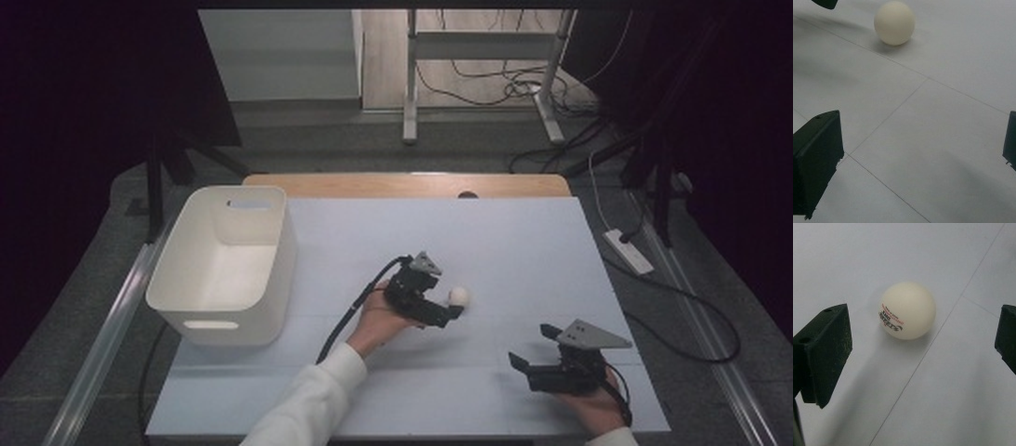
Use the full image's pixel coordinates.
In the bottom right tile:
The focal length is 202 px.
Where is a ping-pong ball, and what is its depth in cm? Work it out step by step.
Location: (907, 309)
Edges: (878, 310), (935, 310)
Size in pixels = 935 - 878 = 57 px
Actual size ≈ 3.7 cm
Depth = focal length * actual size / size in pixels = 202 * 3.7 / 57 = 13.1 cm
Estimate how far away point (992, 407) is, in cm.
14.3
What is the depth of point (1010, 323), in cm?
9.6
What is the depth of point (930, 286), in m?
0.184
